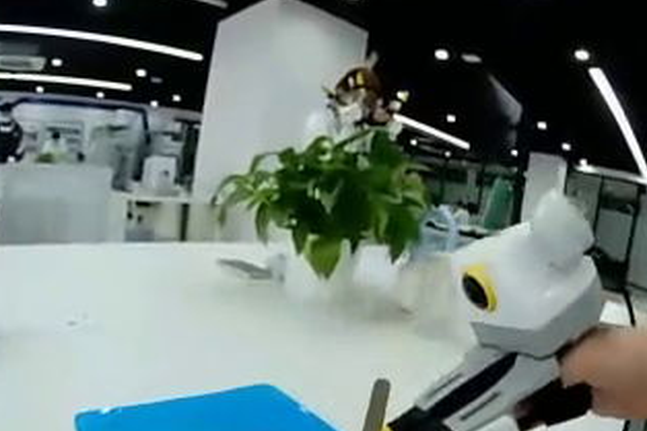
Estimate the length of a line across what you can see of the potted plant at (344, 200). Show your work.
Actual size ≈ 32.3 cm
Endpoints: (256, 225), (421, 180)
Size in the image = √((421 - 256)² + (225 - 180)²) = 171 px
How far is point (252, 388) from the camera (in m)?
0.345
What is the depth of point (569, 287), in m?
0.190
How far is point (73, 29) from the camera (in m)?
3.478
